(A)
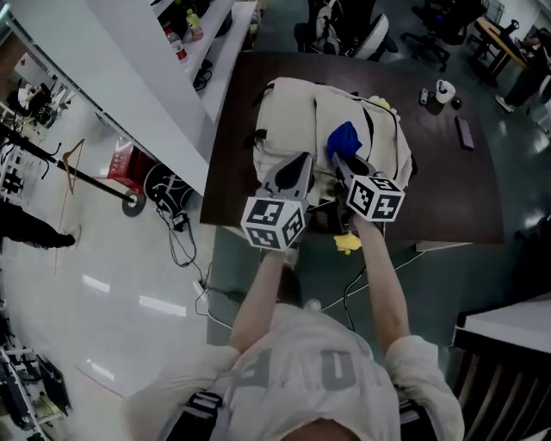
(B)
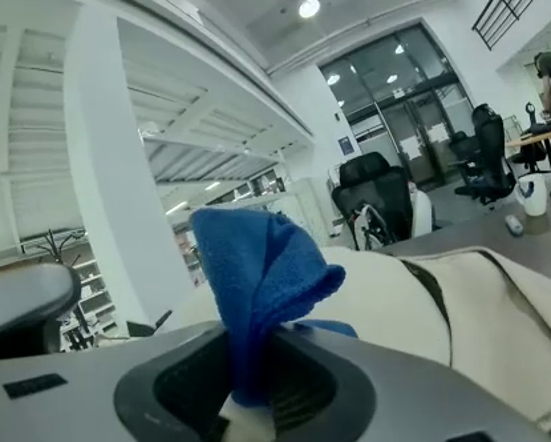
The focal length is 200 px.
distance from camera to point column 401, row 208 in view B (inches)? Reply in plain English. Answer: Roughly 48.4 inches from the viewpoint.
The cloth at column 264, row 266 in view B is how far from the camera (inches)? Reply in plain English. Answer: I'd estimate 3.0 inches.
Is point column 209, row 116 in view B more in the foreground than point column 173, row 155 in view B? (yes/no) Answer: no
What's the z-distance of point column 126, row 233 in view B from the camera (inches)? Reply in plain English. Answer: Its depth is about 19.8 inches.
